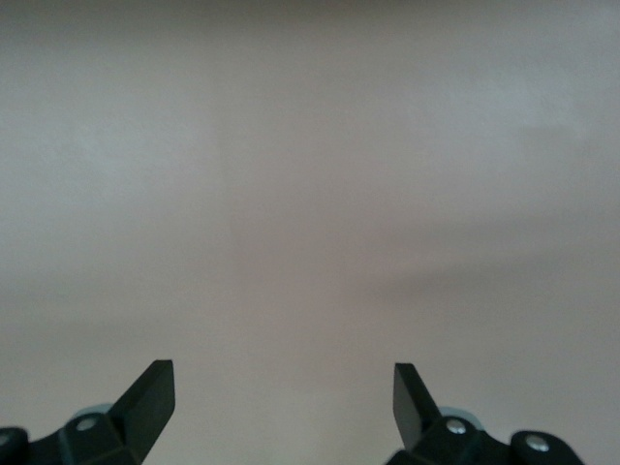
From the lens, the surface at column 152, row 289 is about 59 cm away.
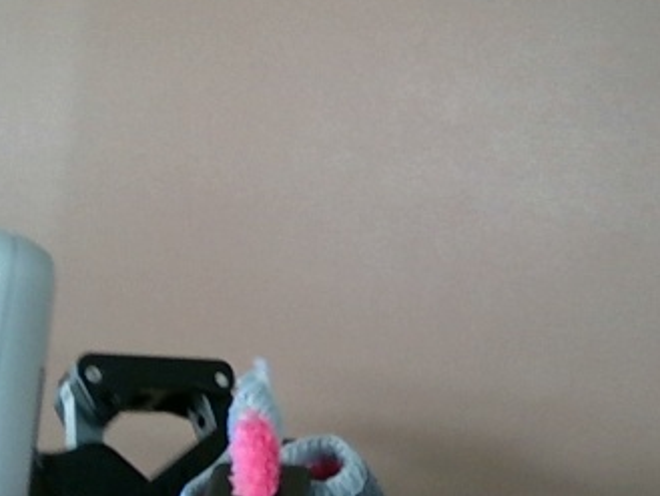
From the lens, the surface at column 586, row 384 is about 44 cm away.
